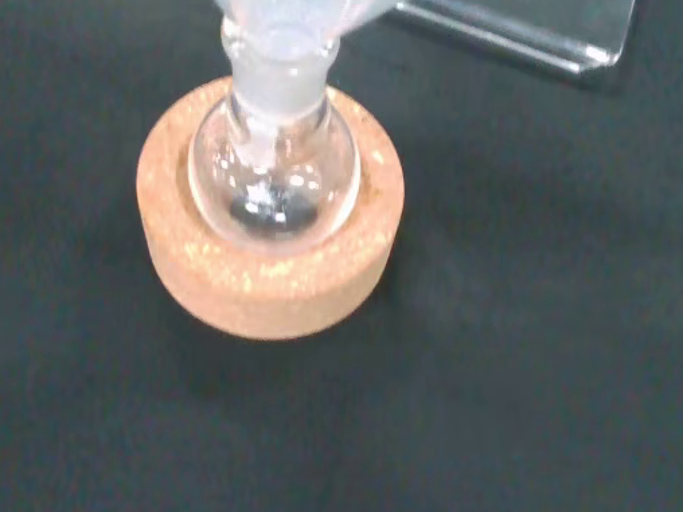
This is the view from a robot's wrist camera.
**Question:** depth from camera for the surface at <292, 356>
a. 0.146 m b. 0.248 m
**Answer:** b

**Question:** Can you tell how far the surface at <129, 200> is from the camera?
a. 0.266 m b. 0.888 m c. 0.486 m d. 0.146 m
**Answer:** a

**Question:** Tell me the depth offset from the surface at <584, 505> to the surface at <604, 169>.
a. 0.057 m b. 0.087 m
**Answer:** a

**Question:** i need the depth for the surface at <405, 355>
a. 0.540 m b. 1.157 m c. 0.252 m
**Answer:** c

**Question:** At what distance from the camera does the surface at <668, 7> appear?
a. 0.205 m b. 0.335 m
**Answer:** b

**Question:** How far does the camera sit from the surface at <315, 458>?
a. 0.123 m b. 0.235 m
**Answer:** b

